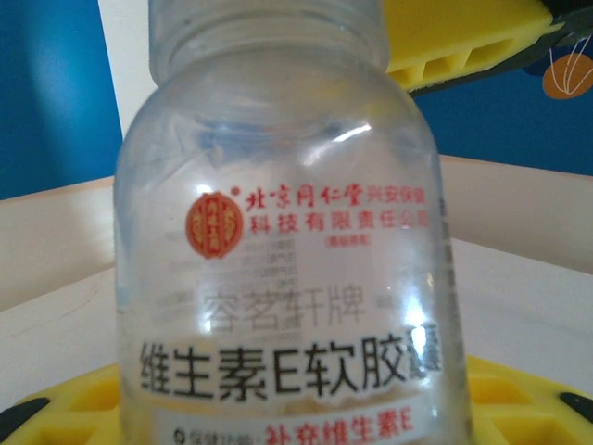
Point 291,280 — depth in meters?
Estimated at 0.051 m.
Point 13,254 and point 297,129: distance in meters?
That's roughly 0.530 m.
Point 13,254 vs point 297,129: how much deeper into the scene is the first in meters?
Around 0.392 m deeper.
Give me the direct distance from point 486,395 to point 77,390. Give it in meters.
approx 0.072 m
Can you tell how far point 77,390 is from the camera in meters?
The depth is 0.064 m.
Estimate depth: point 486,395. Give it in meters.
Point 486,395 sits about 0.063 m away.
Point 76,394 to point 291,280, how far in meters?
It comes to 0.045 m.
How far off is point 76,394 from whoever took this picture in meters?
Estimated at 0.063 m.
